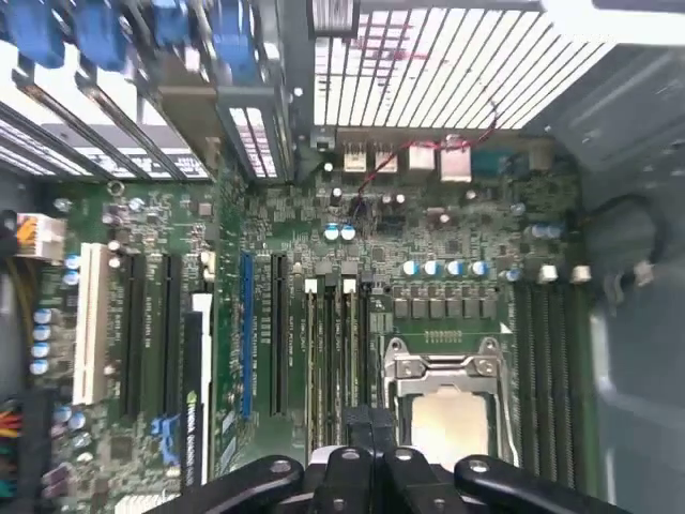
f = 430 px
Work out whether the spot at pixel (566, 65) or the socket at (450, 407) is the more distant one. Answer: The socket at (450, 407) is the farther one.
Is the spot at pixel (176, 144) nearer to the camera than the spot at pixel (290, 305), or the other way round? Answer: The spot at pixel (176, 144), it seems.
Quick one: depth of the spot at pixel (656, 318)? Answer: Its depth is about 8.3 in.
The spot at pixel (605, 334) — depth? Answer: Estimated at 9.8 in.
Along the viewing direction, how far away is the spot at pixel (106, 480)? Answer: Depth: 9.0 in.
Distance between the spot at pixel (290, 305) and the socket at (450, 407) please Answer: About 4.2 in, straight-line.
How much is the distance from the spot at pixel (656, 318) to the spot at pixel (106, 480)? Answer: Close to 11.8 in.
